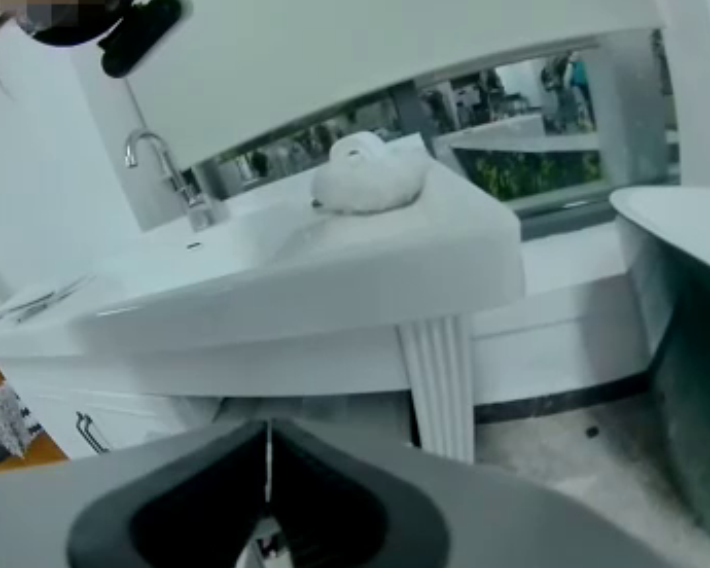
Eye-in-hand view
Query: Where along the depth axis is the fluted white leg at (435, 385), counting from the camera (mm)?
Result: In camera coordinates, the fluted white leg at (435, 385) has a depth of 255 mm.
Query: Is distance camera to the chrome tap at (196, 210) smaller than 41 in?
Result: Yes.
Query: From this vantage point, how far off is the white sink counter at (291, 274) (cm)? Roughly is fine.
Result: In camera coordinates, the white sink counter at (291, 274) has a depth of 18 cm.
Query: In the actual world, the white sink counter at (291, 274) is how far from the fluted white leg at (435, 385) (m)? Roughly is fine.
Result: Measured in 3D, the distance from the white sink counter at (291, 274) to the fluted white leg at (435, 385) is 0.16 m.
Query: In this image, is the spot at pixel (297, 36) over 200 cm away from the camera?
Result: No.
